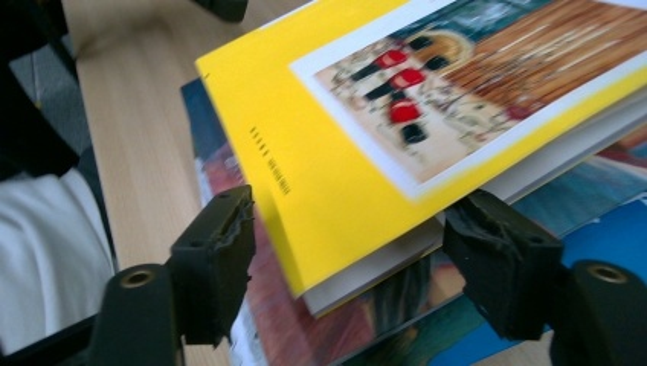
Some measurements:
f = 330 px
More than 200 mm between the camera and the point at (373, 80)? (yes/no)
No

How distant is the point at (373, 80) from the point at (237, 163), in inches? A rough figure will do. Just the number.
3

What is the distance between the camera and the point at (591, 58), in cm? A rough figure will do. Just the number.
12

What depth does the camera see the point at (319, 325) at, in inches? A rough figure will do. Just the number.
4

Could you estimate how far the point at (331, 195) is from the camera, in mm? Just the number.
115

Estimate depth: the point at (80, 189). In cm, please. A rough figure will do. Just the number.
29

